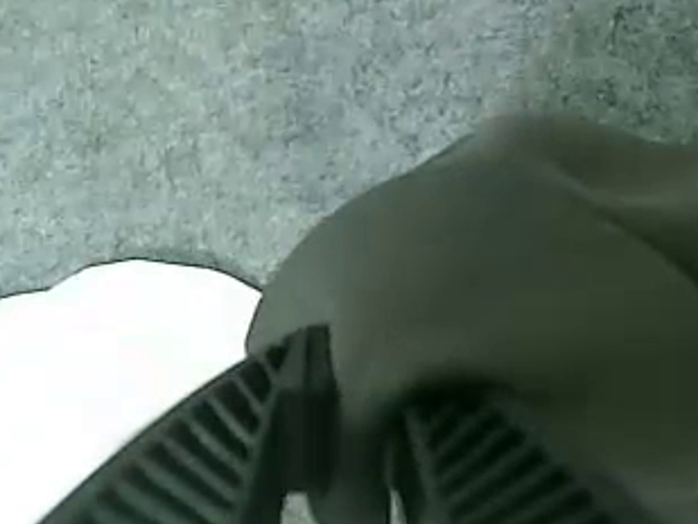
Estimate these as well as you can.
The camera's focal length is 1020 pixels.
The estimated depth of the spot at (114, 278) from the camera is 0.334 meters.
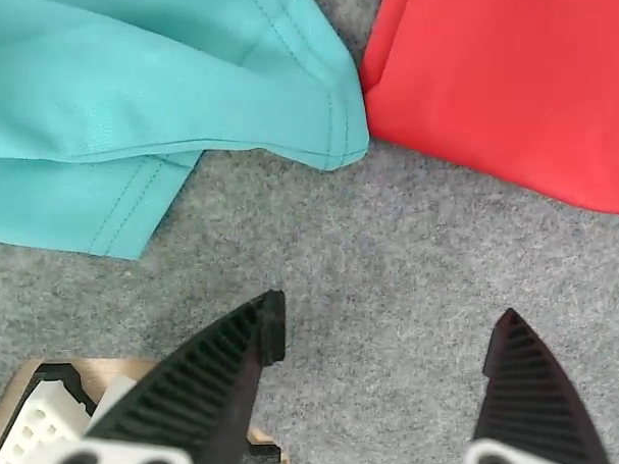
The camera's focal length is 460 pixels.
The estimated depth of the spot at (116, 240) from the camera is 0.198 meters.
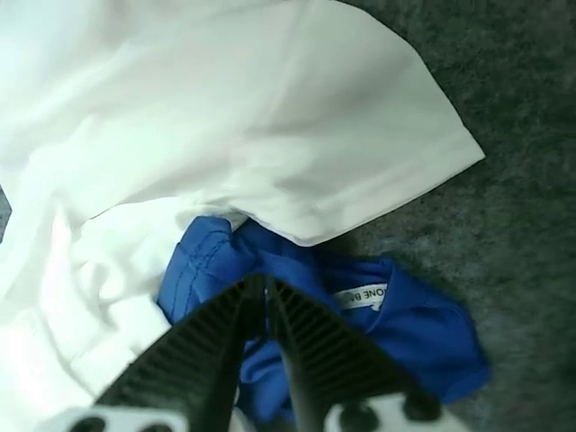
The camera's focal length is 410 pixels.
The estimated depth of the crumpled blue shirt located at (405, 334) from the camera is 0.204 meters.
